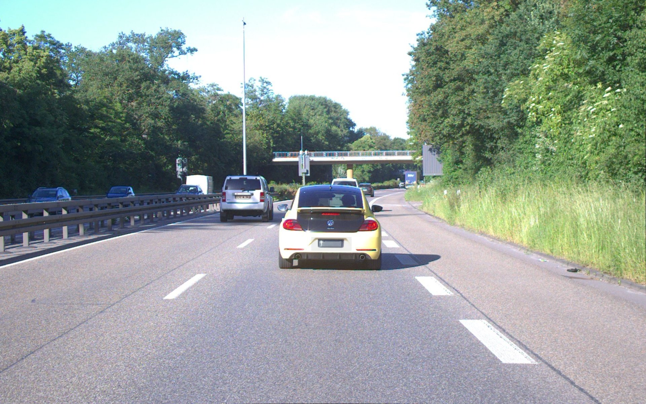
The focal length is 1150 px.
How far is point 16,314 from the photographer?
12.8 metres

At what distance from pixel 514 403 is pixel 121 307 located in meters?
6.77

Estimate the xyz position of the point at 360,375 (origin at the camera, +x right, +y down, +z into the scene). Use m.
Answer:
(0.32, 1.40, 9.17)

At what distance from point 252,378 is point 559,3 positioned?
43.1 m

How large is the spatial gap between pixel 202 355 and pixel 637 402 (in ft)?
12.5

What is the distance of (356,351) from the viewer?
1029 cm

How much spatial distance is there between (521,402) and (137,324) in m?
5.22

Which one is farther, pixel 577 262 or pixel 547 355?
pixel 577 262

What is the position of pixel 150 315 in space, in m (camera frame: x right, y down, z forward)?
(-1.91, 1.31, 12.94)

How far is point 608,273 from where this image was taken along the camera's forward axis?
19.3 m

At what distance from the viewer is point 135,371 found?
360 inches

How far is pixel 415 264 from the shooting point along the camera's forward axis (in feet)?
69.7

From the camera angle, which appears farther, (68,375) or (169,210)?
(169,210)

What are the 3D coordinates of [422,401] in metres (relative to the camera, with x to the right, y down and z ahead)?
(0.71, 1.41, 8.06)

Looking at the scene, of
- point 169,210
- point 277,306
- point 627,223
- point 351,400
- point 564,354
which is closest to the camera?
point 351,400

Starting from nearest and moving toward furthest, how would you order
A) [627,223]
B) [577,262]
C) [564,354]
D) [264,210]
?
[564,354]
[627,223]
[577,262]
[264,210]

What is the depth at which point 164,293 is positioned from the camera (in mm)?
15317

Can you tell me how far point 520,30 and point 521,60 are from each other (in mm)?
1411

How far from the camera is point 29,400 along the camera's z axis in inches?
314

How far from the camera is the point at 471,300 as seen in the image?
49.0 feet

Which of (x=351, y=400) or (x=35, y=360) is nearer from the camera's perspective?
(x=351, y=400)

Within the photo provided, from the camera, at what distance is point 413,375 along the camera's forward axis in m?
9.25

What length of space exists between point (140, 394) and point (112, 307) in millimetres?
5556
